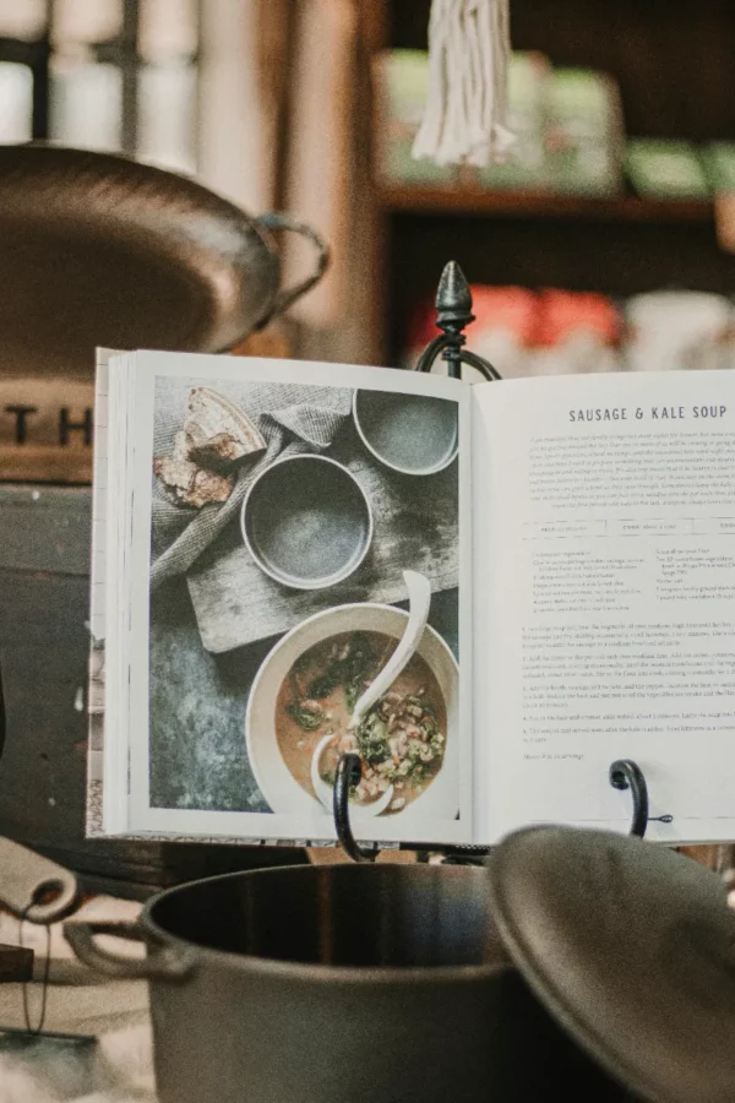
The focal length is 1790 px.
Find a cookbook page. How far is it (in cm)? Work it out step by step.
Position in the image: (295, 599)
Opposite edges: (292, 364), (303, 838)
Apparent span = sqrt((303 - 292)**2 + (838 - 364)**2) = 474 px
Actual span ~ 23.6 cm
Distance from the camera = focal length * actual span / apparent span = 1790 * 23.6 / 474 = 89.1 cm
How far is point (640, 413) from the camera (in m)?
0.912
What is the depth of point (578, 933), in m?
0.682
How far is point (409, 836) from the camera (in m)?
0.879
